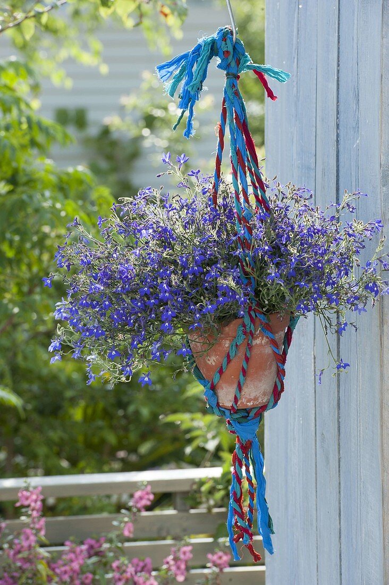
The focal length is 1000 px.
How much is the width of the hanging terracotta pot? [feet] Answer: 0.4
